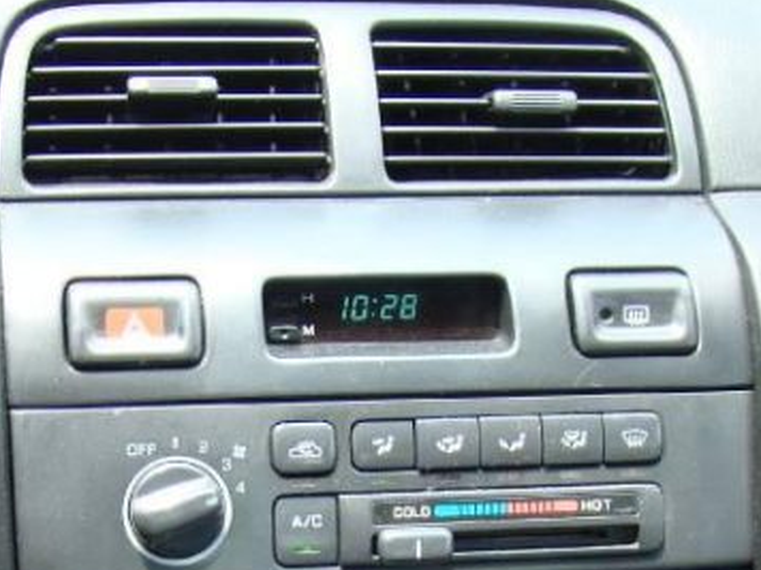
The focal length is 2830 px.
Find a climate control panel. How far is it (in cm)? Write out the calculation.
Pixel: (377, 487)
Edge pixels: (18, 500), (742, 481)
Apparent size = sqrt((742 - 18)^2 + (500 - 481)^2) = 724 px
Real size: about 23.7 cm
Depth = focal length * real size / apparent size = 2830 * 23.7 / 724 = 92.6 cm
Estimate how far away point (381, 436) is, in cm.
92.6
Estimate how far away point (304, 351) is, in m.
0.93
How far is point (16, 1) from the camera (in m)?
0.93
